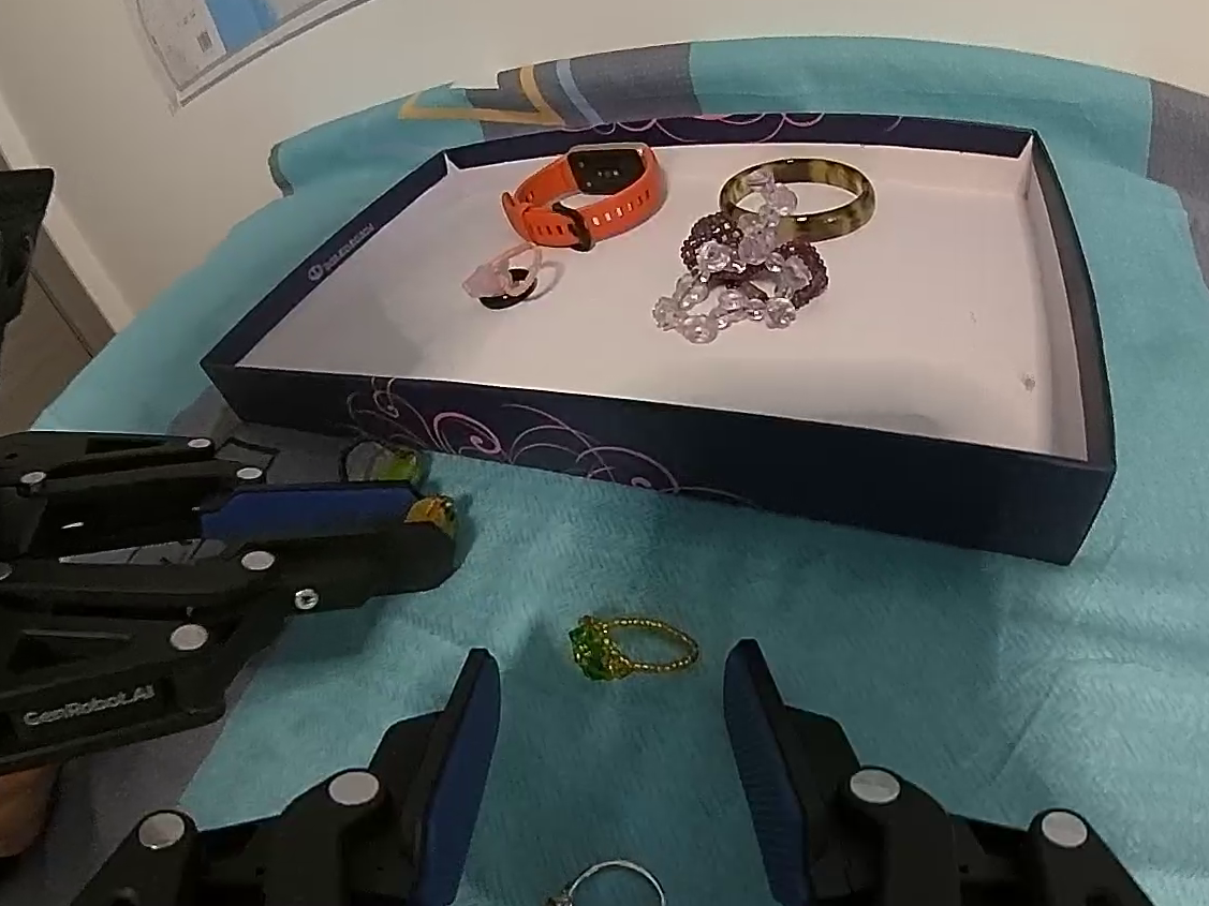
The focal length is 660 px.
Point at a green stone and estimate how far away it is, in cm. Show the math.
Position in the image: (631, 657)
Edge pixels: (571, 649), (699, 646)
Size in the image = √((699 - 571)² + (649 - 646)²) = 128 px
Physical size ≈ 2.7 cm
Depth = focal length · physical size / size in the image = 660 · 2.7 / 128 = 13.9 cm
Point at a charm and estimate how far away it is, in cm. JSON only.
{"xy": [432, 509], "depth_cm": 16.8}
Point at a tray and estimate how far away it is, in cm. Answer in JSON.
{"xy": [711, 459], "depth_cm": 14.3}
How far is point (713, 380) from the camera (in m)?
0.184
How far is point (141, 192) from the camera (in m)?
0.736
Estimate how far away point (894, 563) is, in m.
0.133
